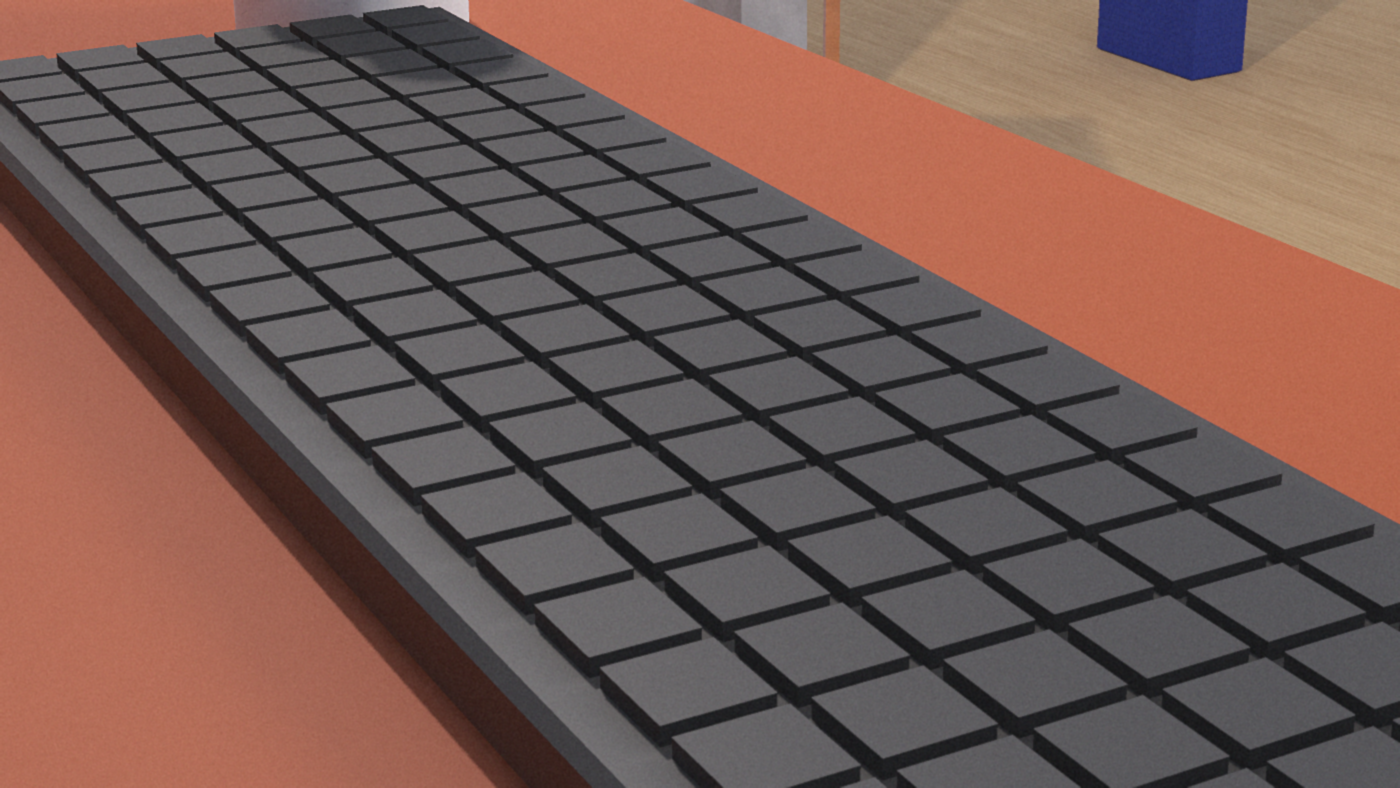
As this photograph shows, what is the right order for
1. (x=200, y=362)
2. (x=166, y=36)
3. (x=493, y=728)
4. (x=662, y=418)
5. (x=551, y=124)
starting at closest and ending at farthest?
1. (x=493, y=728)
2. (x=662, y=418)
3. (x=200, y=362)
4. (x=551, y=124)
5. (x=166, y=36)

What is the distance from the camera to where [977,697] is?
30.0 centimetres

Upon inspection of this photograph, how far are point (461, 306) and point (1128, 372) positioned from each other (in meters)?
0.12

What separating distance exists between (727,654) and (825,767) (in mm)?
29

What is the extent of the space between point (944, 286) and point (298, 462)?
0.12 metres

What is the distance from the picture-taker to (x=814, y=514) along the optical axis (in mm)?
343

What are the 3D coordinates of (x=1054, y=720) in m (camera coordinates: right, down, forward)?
(0.042, 0.039, 0.295)

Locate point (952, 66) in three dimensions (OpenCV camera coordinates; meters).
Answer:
(0.388, -0.503, 3.790)

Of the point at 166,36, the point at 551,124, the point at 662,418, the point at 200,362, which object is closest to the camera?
the point at 662,418

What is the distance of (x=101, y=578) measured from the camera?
0.36m

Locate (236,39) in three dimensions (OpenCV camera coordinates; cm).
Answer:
(-11.0, -8.4, 58.4)

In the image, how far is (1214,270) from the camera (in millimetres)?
482

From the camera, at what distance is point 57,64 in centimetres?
57.5

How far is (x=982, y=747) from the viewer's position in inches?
11.25

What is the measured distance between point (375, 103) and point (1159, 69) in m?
3.34

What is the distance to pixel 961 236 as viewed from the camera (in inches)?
19.76

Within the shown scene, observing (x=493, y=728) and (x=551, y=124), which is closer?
(x=493, y=728)

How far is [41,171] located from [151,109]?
0.130 ft

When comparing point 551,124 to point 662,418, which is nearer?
point 662,418

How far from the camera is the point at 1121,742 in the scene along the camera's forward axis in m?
0.29

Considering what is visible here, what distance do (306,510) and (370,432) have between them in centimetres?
1.5

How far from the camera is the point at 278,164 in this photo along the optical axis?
1.652 ft
